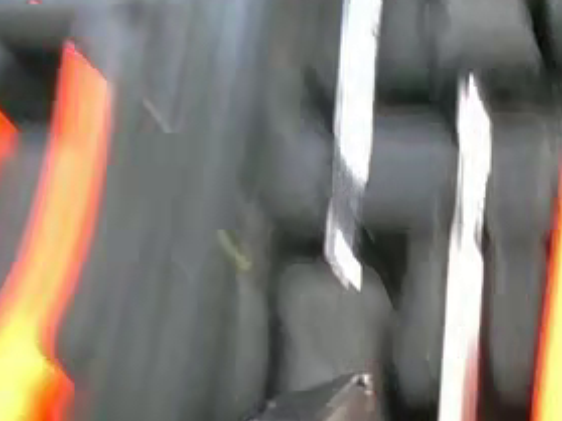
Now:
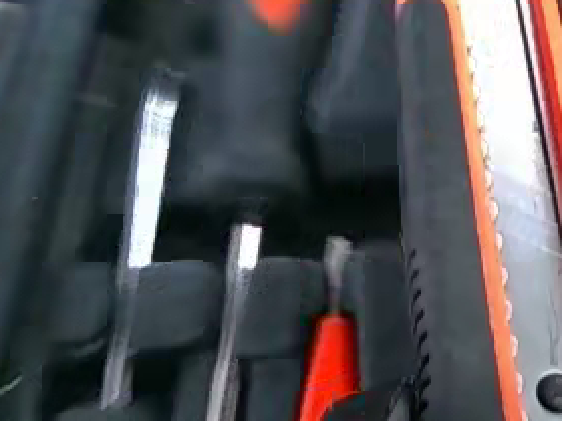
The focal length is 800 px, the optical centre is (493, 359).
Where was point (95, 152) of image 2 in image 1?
[304, 23]
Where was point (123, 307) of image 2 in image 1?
[348, 181]
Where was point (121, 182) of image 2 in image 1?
[330, 56]
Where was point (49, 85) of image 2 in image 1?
out of view
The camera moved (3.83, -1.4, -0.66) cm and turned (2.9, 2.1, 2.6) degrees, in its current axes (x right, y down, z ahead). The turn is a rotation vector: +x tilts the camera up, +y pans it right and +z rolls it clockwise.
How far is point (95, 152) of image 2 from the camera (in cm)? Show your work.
In image 1: (304, 23)
Lens distortion: small
With the camera's turn undone = (304, 23) rotated by (-2.9, -2.1, -2.6) degrees = (263, 76)
Shift in x = 263 - 95 = 168 px
Pixels from centre = 263 - 493 = -230 px
Depth = (focal length · move right - pixels from centre · move ahead) / shift = (800 · 3.83 - (-230) · (-0.66)) / 168 = (3064 - 151.8) / 168 = 2912.2 / 168 = 17.3 cm
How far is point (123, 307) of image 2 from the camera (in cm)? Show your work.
In image 1: (348, 181)
Lens distortion: small
With the camera's turn undone = (348, 181) rotated by (-2.9, -2.1, -2.6) degrees = (312, 229)
Shift in x = 312 - 123 = 189 px
Pixels from centre = 312 - 493 = -181 px
Depth = (focal length · move right - pixels from centre · move ahead) / shift = (800 · 3.83 - (-181) · (-0.66)) / 189 = (3064 - 119.46) / 189 = 2944.54 / 189 = 15.6 cm
